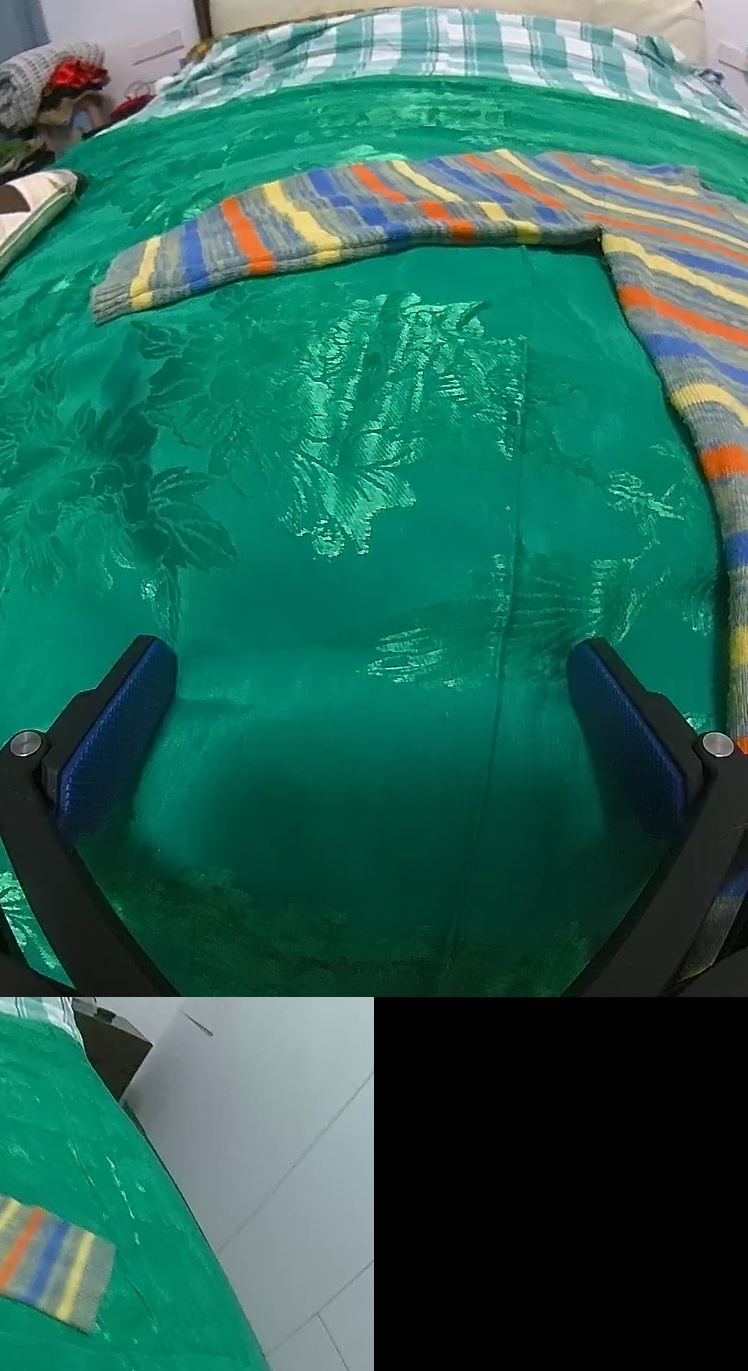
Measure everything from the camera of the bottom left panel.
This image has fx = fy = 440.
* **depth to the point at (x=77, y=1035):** 4.0 ft.
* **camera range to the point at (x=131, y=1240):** 1.5 ft.
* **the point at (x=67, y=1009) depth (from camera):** 4.6 ft.
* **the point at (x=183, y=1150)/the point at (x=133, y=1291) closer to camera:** The point at (x=133, y=1291).
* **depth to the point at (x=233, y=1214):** 4.8 ft.
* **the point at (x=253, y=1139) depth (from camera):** 4.9 ft.
